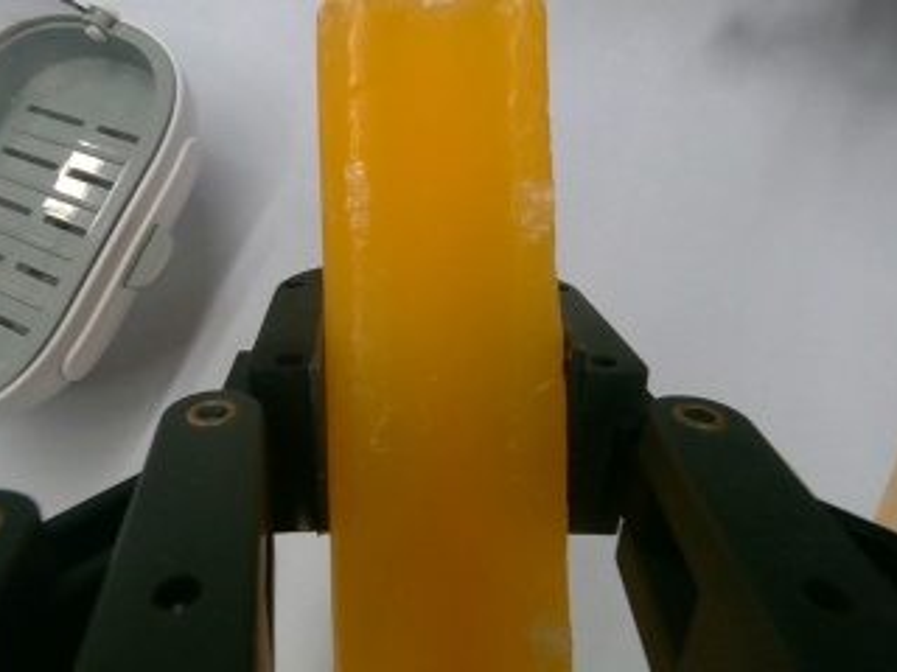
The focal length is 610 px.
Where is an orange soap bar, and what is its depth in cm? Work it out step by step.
Position in the image: (444, 399)
Edges: (327, 338), (560, 333)
Size in pixels = √((560 − 327)² + (338 − 333)²) = 233 px
Physical size ≈ 3.2 cm
Distance = focal length × physical size / size in pixels = 610 × 3.2 / 233 = 8.4 cm
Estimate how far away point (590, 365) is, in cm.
8.1
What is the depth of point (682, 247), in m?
0.225
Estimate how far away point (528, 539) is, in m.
0.081
